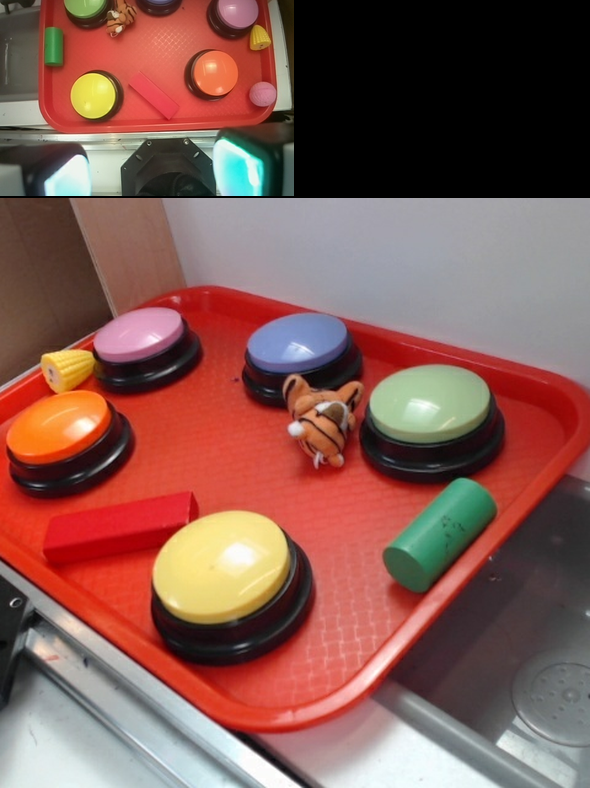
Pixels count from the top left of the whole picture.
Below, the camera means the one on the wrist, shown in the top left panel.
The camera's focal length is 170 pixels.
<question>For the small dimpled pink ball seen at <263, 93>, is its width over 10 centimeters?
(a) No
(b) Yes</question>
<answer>a</answer>
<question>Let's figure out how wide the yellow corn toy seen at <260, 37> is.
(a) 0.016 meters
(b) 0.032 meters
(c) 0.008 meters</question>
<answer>b</answer>
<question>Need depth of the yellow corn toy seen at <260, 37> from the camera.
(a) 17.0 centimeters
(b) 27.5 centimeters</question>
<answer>b</answer>
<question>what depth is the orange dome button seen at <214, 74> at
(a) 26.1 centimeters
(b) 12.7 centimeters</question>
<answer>a</answer>
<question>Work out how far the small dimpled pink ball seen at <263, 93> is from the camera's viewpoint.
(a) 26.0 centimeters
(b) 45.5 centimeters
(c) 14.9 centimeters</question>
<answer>a</answer>
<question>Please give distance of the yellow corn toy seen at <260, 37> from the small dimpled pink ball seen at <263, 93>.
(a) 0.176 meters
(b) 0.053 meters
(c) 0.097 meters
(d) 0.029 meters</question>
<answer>c</answer>
